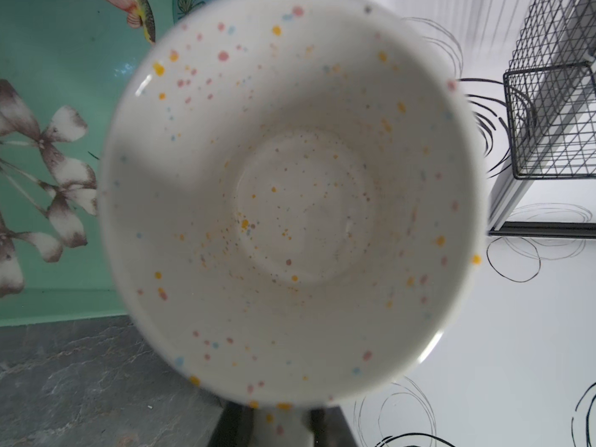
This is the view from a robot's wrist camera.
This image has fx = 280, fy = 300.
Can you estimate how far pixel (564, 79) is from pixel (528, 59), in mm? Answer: They're about 54 mm apart.
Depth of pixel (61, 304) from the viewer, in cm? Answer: Its depth is about 14.9 cm.
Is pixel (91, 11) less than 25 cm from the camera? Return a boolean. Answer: True
